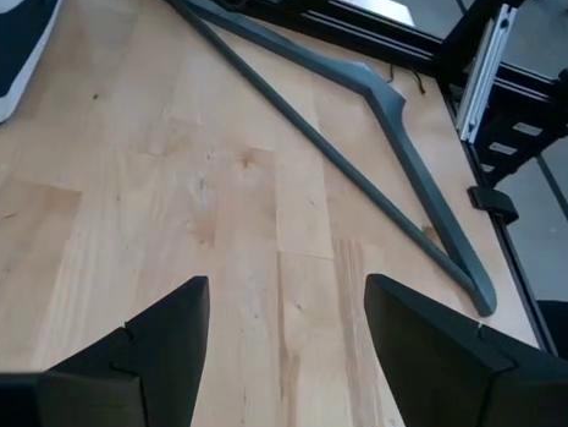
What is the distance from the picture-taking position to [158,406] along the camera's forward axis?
0.063 metres

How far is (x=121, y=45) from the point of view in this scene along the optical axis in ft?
1.131

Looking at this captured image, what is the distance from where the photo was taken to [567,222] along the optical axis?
212.7 centimetres

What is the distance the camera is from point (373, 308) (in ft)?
0.338

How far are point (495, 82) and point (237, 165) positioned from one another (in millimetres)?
422

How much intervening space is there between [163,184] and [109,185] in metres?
0.037

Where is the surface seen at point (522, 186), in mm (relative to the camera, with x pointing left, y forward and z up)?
(-1224, 2151, 138)

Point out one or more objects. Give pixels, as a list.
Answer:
- dark grey hanger (392, 131)

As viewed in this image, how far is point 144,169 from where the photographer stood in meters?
0.283

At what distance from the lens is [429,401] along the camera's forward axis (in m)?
0.078

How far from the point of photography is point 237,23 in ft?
1.364

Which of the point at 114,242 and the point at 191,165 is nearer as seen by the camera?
the point at 114,242

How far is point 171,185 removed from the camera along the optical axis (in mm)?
284

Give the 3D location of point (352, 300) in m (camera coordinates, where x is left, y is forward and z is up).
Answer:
(-0.049, 0.291, -0.063)

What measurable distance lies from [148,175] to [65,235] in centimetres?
7.3

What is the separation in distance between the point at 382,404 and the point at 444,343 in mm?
212

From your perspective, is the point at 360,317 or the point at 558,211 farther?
the point at 558,211
